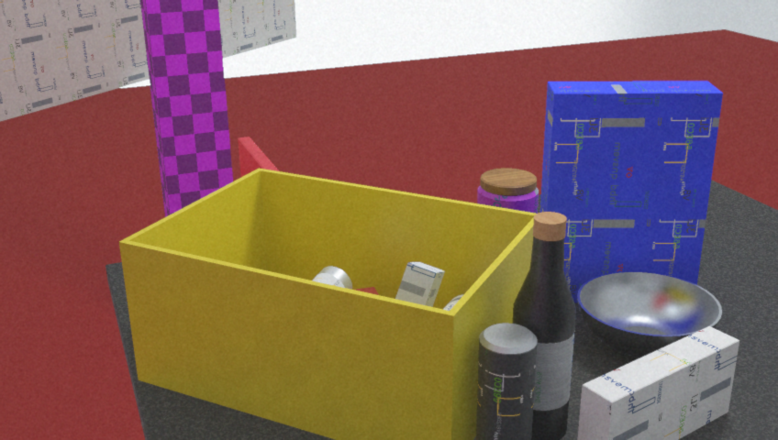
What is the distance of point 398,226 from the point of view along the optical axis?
1.074m

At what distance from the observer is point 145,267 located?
0.928 meters

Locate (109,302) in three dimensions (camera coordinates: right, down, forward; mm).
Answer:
(-857, 252, 2721)

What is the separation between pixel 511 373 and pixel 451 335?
68 millimetres

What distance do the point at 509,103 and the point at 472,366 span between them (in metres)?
4.102

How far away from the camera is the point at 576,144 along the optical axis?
3.523 ft

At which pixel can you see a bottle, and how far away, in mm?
(549, 325), 830 mm

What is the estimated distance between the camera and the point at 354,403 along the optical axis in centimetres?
86.3

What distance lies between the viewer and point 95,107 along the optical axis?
15.877ft

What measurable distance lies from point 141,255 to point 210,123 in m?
1.396

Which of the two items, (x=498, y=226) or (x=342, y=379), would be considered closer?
(x=342, y=379)

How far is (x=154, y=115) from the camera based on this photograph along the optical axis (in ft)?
7.573

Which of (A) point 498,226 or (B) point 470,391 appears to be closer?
(B) point 470,391

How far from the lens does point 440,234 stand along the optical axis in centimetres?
105.1

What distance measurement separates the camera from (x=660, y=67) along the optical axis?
5589 millimetres

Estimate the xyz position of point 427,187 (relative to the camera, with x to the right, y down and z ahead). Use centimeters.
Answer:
(15.6, -13.3, 362.4)

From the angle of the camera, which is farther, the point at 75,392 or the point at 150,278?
the point at 75,392

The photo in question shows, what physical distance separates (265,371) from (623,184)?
0.496 meters
